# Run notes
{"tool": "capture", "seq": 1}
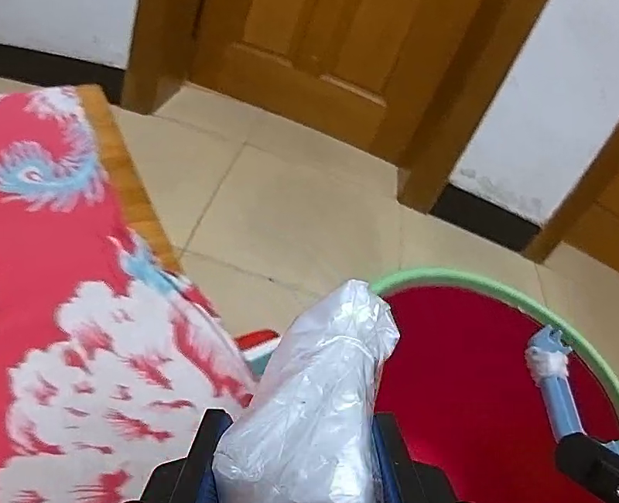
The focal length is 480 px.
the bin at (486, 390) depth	16.0 inches
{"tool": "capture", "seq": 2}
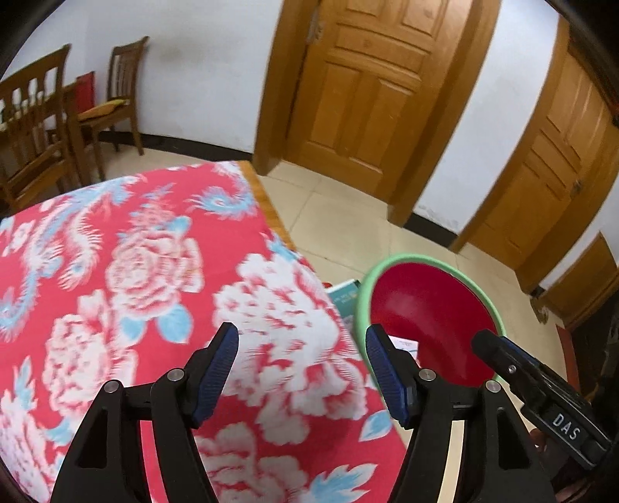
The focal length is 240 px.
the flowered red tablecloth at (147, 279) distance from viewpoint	8.0 inches
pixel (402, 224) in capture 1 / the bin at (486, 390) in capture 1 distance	37.9 inches
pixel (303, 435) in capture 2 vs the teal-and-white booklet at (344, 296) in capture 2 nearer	pixel (303, 435) in capture 2
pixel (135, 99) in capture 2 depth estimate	39.5 inches
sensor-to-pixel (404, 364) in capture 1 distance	15.8 inches
